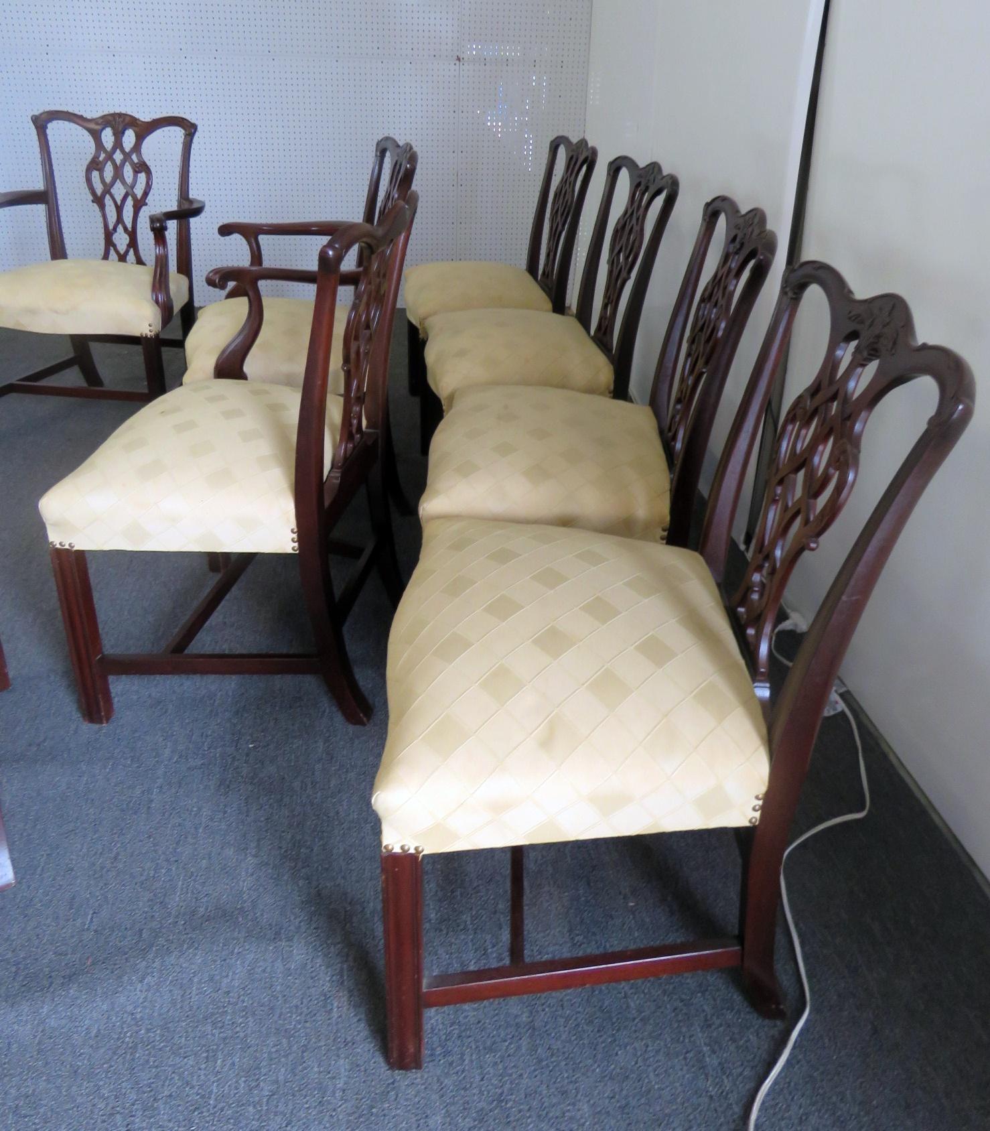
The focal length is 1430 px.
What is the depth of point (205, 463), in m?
2.402
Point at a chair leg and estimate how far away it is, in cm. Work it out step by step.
Position in the image: (402, 953)
Edges: (404, 845), (404, 1069)
Size in pixels = 1069 - 845 = 224 px
True size ≈ 29.1 cm
Distance = focal length × true size / size in pixels = 1430 × 29.1 / 224 = 185.8 cm
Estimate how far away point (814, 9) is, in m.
2.629
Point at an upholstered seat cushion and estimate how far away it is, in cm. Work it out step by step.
Position in the image: (563, 692)
Edges: (390, 679), (759, 713)
Size in pixels = √((759 - 390)² + (713 - 679)²) = 371 px
True size ≈ 47.1 cm
Distance = focal length × true size / size in pixels = 1430 × 47.1 / 371 = 181.5 cm
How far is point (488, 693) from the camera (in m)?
1.809
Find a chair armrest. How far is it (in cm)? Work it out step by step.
Position in the image: (277, 228)
Edges: (217, 233), (348, 222)
Size in pixels = √((348 - 217)² + (233 - 222)²) = 131 px
True size ≈ 28.6 cm
Distance = focal length × true size / size in pixels = 1430 × 28.6 / 131 = 312.2 cm
